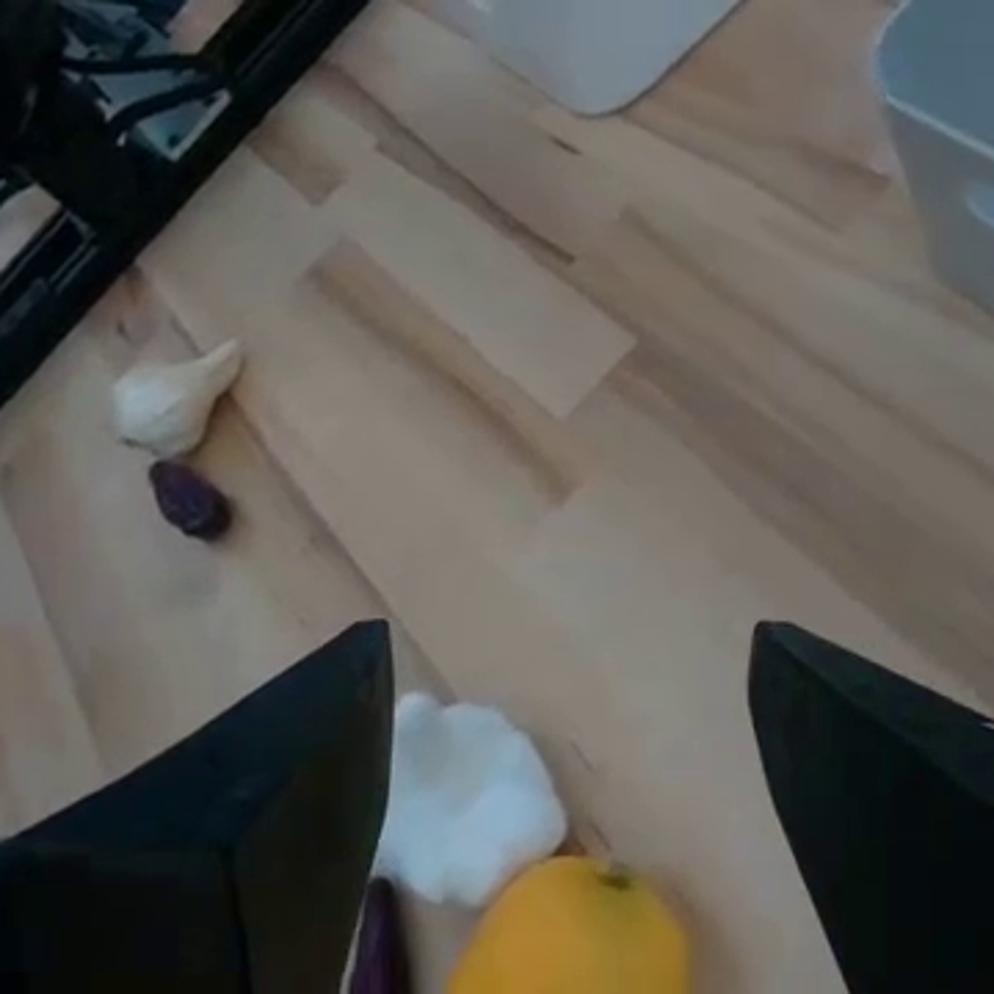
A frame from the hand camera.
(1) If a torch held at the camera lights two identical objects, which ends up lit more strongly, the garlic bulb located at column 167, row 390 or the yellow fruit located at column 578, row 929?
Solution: the yellow fruit
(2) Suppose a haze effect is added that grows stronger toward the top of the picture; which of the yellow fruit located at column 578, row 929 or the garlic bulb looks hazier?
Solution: the garlic bulb
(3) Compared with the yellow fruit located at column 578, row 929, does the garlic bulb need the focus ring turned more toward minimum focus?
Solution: no
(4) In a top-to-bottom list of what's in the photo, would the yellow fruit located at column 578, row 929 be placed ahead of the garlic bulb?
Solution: no
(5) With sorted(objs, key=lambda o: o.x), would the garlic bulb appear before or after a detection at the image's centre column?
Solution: before
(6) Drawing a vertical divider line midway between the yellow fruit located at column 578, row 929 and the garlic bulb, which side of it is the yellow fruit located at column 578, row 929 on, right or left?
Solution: right
